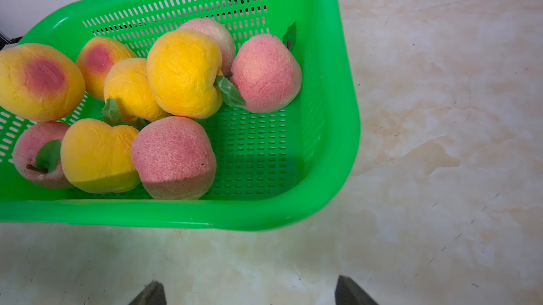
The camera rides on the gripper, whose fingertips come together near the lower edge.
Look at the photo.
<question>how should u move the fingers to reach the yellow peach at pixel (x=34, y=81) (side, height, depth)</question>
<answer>The fingertips need to go 21.2 centimetres to the left, 6.2 centimetres up and 16.3 centimetres forward.</answer>
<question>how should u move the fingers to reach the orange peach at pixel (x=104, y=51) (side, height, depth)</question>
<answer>The fingertips need to go 18.0 centimetres to the left, 8.6 centimetres up and 23.6 centimetres forward.</answer>
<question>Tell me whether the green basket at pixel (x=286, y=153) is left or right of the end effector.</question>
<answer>Should be right.</answer>
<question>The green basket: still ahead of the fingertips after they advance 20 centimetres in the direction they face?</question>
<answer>Nope.</answer>
